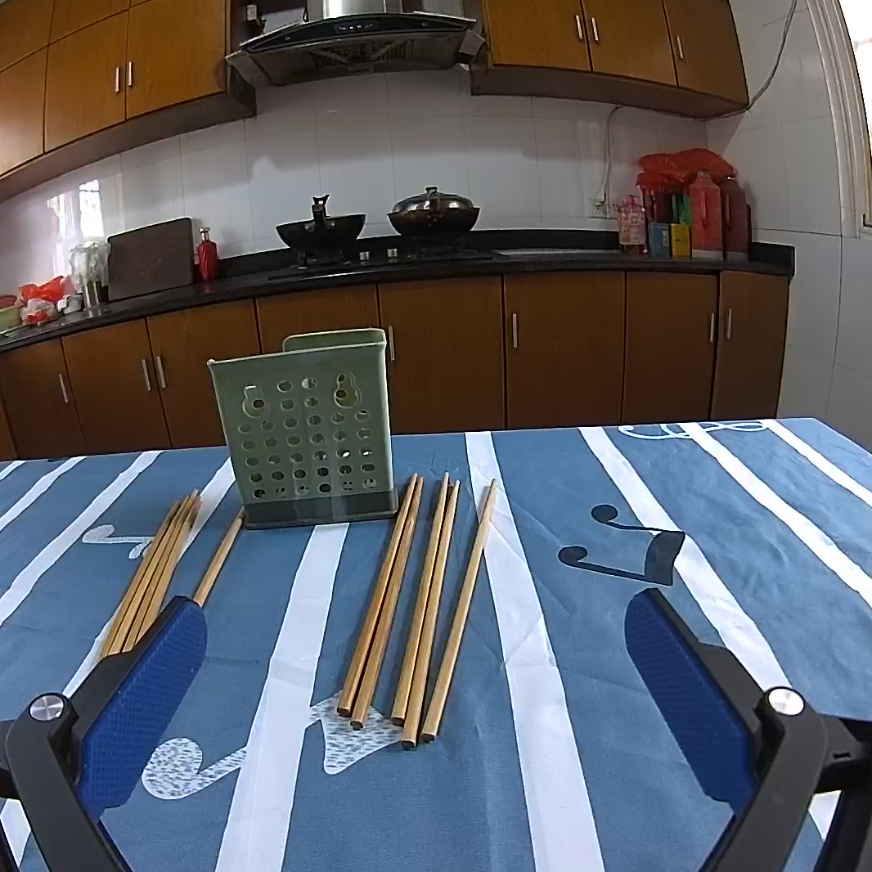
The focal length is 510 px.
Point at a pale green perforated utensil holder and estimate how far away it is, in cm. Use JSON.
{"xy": [306, 418], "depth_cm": 36.7}
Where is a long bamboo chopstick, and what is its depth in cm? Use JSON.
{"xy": [488, 502], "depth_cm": 41.2}
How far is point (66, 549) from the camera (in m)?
0.371
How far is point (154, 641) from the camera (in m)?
0.087
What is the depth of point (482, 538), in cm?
36.5
